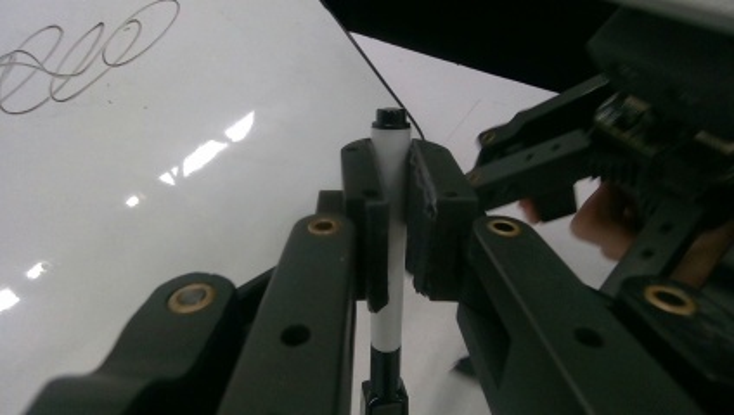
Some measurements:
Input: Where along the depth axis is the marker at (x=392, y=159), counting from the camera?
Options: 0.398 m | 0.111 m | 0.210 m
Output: 0.111 m
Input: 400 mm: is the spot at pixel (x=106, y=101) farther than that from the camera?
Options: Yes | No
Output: No
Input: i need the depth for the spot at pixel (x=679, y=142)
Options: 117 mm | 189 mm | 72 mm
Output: 117 mm
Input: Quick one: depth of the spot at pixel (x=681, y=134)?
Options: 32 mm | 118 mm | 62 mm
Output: 118 mm
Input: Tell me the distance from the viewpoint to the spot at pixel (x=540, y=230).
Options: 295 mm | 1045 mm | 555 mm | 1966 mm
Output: 295 mm
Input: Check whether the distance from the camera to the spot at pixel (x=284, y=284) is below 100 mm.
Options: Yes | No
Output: Yes
